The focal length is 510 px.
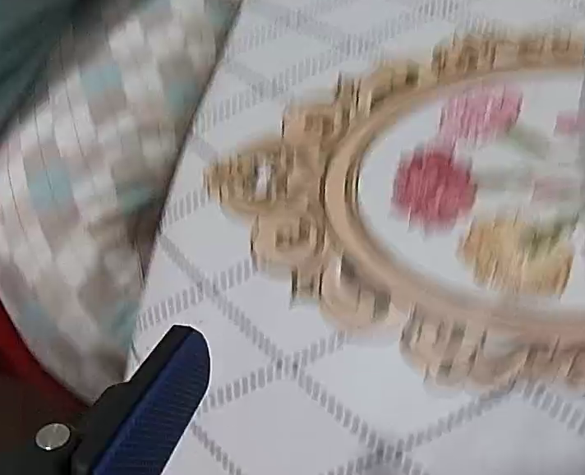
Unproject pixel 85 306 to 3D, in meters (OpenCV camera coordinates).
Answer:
(-0.134, 0.046, 0.303)

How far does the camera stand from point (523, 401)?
190 millimetres

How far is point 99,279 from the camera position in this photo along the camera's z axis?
1.011ft

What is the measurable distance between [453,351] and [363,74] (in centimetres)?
17.7

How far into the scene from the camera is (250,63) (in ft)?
1.115

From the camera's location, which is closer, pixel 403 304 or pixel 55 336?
pixel 403 304

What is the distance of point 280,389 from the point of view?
234mm

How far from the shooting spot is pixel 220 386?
0.245 m

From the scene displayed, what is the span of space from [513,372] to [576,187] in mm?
98

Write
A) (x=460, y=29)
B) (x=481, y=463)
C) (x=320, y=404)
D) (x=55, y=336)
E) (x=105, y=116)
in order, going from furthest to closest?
(x=105, y=116) > (x=55, y=336) > (x=460, y=29) > (x=320, y=404) > (x=481, y=463)

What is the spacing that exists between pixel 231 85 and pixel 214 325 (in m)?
0.166

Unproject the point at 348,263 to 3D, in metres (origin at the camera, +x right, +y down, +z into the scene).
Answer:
(0.028, 0.013, 0.248)

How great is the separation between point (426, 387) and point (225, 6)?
0.341 m

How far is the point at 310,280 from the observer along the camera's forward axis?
0.827 feet

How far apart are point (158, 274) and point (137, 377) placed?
19.9 cm

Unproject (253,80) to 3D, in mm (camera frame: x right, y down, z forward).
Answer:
(-29, -104, 330)

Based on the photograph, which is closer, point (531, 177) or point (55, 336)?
point (531, 177)

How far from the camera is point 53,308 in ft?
0.993

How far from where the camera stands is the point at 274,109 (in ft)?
1.021

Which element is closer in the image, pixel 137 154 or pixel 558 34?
pixel 558 34

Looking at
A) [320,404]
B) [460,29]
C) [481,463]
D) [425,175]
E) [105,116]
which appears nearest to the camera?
[481,463]

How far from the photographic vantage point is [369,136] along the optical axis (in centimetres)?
27.6

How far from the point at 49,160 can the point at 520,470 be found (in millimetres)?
329
